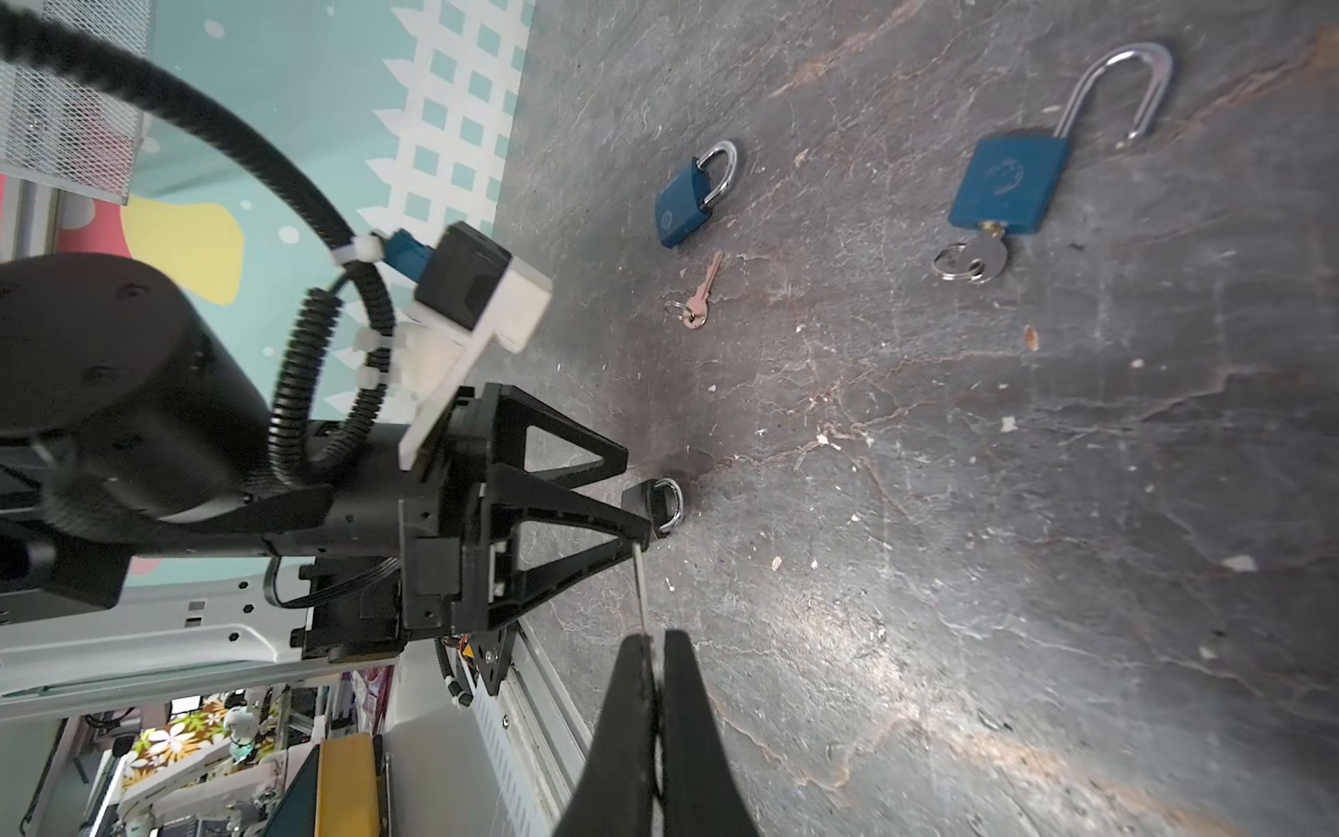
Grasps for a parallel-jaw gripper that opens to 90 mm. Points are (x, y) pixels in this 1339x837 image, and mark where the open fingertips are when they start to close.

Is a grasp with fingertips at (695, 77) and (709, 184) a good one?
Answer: No

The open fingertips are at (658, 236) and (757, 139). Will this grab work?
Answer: Yes

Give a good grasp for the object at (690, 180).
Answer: [[694, 141], [718, 250]]

